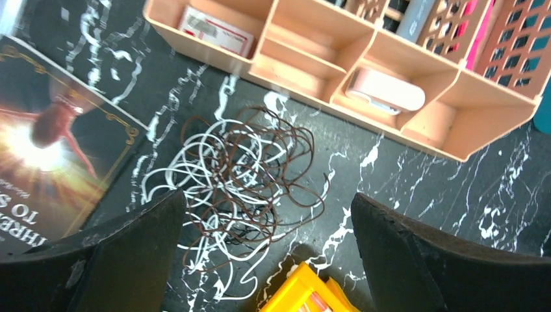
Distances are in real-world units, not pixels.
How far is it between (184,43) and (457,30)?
9.66 inches

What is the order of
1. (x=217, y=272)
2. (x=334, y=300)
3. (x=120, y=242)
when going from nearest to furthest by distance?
(x=120, y=242), (x=334, y=300), (x=217, y=272)

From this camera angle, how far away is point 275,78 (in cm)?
28.8

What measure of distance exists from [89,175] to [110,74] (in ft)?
0.340

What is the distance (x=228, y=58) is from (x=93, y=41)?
0.154 m

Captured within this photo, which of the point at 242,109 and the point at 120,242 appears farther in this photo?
the point at 242,109

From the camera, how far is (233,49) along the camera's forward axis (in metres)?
0.271

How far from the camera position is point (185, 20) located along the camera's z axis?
10.40 inches

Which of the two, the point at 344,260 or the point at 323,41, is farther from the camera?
the point at 344,260

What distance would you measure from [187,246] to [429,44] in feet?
1.125

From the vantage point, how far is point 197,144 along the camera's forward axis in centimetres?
29.8

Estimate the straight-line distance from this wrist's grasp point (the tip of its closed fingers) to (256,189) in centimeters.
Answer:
16.1

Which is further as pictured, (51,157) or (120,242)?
(51,157)

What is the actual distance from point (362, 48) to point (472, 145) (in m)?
0.168

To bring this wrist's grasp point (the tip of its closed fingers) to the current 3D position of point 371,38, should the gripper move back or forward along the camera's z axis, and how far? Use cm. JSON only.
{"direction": "forward", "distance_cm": 6.7}

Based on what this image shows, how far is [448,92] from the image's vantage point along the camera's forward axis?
28.6cm

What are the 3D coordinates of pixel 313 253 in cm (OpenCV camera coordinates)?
(5.1, 11.1, 33.1)

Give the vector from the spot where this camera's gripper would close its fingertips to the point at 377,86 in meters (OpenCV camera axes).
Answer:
(0.099, -0.083, 0.104)

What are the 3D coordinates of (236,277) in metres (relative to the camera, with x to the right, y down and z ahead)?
(-0.039, 0.138, 0.324)

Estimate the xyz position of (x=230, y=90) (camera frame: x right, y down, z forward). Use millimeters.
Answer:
(-42, -72, 295)

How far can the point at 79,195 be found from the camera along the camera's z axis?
0.926 feet

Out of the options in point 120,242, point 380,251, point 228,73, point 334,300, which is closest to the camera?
point 120,242

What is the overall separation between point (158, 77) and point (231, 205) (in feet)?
0.503

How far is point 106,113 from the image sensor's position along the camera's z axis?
27.4cm

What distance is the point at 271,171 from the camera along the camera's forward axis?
31.2 cm

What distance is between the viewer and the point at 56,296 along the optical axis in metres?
0.061

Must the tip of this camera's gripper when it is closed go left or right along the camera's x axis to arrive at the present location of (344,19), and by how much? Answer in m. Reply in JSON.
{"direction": "right", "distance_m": 0.060}
